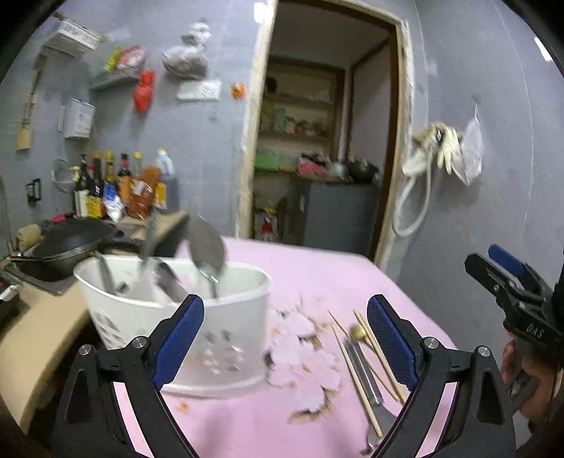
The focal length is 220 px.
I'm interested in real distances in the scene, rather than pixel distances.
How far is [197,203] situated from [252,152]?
30.4 centimetres

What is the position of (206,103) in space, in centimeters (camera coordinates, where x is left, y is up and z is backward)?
(30.2, 52.6, -69.0)

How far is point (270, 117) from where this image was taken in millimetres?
1869

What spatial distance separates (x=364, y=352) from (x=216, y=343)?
20.1 centimetres

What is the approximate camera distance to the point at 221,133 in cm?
74.7

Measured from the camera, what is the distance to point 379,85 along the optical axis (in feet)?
3.93

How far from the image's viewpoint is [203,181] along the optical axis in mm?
800

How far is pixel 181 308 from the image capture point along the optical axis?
8.8 cm

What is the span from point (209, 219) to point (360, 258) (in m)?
0.61

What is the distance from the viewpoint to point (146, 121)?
0.67m

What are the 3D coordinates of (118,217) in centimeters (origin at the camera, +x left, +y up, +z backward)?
(59.3, 7.1, -61.3)

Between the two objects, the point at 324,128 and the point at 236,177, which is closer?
the point at 236,177

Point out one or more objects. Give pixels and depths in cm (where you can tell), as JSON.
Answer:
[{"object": "pink table", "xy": [317, 267], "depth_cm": 46.7}, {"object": "black wok", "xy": [67, 246]}, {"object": "white utensil holder", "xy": [229, 329], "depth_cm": 14.5}, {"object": "open doorway", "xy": [317, 158], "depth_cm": 199.7}, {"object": "counter", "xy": [31, 334]}, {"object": "spoon", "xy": [208, 246], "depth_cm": 17.8}]

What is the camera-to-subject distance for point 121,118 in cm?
63.7

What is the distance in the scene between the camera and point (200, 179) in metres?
0.80

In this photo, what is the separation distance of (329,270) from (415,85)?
1028 millimetres

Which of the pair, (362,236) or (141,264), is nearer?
(141,264)

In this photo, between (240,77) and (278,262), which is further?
(240,77)
